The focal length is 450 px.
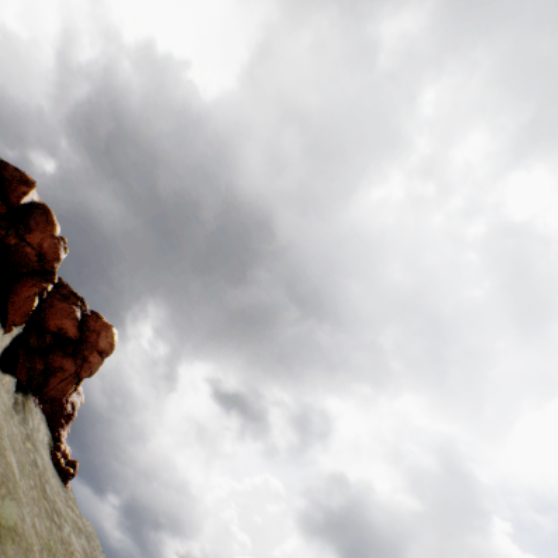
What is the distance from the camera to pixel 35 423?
26.8m

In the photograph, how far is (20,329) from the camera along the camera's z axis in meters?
25.1

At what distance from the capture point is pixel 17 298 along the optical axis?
23.4 m

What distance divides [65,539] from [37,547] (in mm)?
6057

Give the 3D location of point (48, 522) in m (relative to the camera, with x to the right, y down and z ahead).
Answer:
(-12.54, 13.04, 21.07)

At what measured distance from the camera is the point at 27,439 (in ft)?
77.2

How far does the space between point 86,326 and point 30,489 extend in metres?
15.1

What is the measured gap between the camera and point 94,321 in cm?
3385

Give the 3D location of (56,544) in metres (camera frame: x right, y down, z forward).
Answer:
(-11.97, 14.11, 20.79)

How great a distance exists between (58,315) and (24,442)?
10.7m

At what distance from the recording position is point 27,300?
23955 millimetres

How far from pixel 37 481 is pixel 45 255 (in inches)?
501

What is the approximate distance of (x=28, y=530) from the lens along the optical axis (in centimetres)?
1447

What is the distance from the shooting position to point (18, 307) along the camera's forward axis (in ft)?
77.4

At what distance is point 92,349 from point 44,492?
40.0 feet

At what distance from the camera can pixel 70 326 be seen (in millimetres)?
31178

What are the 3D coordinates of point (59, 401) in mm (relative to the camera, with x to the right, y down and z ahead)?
(-17290, 9526, 31666)

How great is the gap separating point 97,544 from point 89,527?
2.42m
